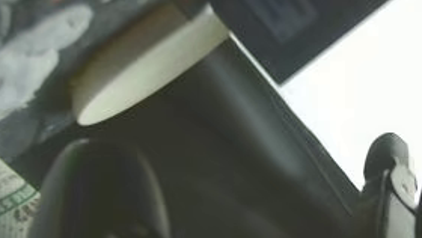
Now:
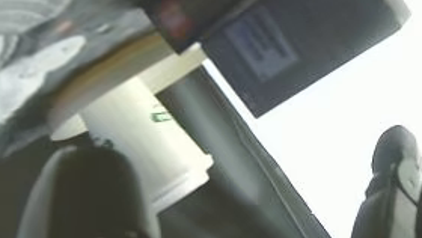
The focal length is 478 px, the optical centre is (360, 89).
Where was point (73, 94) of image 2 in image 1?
[93, 73]
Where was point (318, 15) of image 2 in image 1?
out of view
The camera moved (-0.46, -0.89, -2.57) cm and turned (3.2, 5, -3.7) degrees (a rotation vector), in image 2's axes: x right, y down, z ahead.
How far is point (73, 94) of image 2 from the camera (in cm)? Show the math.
In image 1: (93, 73)
Lens distortion: too large to triangulate
Depth ~ 30.0 cm
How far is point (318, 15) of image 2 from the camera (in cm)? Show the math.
In image 1: out of view, so can't triangulate
Depth ~ 23.1 cm
